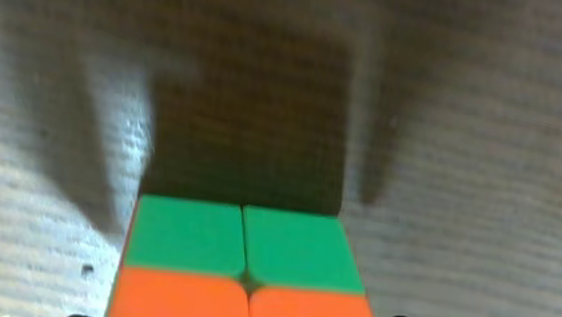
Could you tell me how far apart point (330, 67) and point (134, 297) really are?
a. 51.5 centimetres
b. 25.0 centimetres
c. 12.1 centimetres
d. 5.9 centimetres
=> d
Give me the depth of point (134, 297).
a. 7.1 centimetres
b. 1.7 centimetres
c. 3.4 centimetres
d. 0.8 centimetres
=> a
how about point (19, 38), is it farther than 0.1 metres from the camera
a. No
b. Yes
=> a
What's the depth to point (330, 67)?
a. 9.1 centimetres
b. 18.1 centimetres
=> a
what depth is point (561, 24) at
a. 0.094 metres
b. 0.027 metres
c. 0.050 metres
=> a
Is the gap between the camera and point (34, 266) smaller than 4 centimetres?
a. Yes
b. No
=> b
